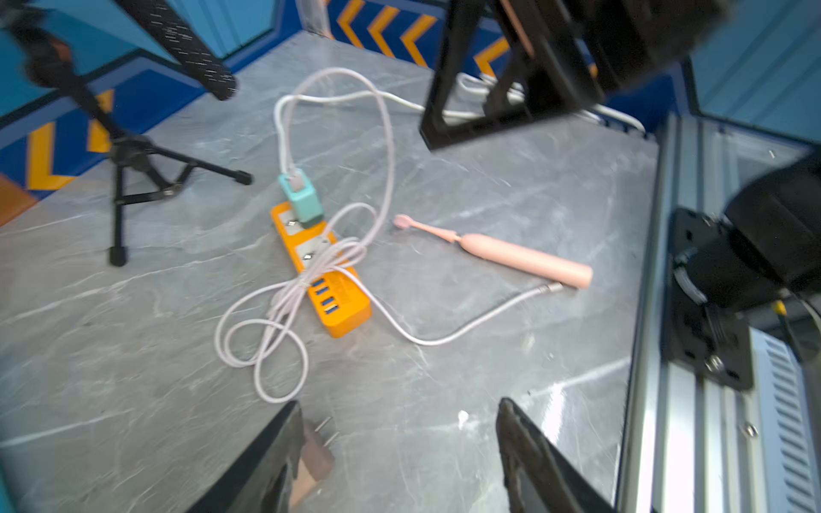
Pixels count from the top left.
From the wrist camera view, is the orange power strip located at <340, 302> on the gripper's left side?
yes

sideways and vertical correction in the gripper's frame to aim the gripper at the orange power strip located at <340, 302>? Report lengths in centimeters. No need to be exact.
6 cm to the left, then 8 cm down

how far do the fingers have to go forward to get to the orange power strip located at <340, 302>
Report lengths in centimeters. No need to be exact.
16 cm

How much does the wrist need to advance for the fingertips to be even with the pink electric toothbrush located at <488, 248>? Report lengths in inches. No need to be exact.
9 in

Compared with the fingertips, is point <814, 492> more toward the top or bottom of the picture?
bottom

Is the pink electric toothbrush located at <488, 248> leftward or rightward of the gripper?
right

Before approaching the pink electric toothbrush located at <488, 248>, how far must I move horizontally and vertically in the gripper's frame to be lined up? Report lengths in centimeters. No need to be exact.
10 cm to the right, then 5 cm down

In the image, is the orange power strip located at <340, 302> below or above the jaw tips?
above

